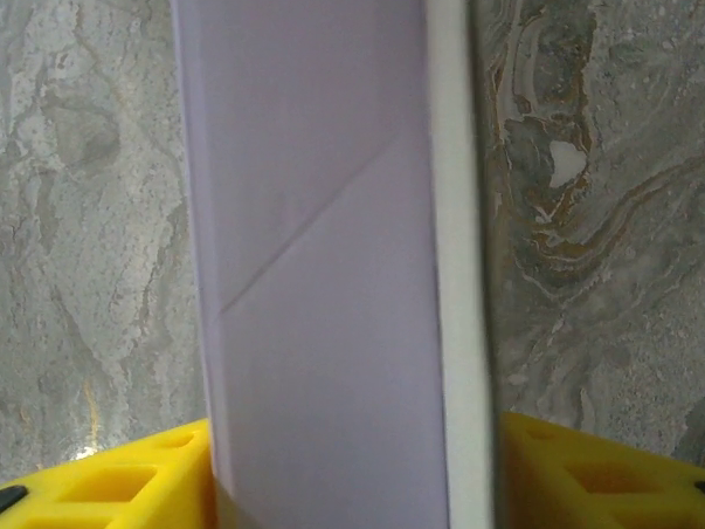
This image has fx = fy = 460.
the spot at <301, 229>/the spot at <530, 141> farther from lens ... spot at <530, 141>
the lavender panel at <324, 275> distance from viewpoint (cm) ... 6.7
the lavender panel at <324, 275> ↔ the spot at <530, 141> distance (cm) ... 17.8
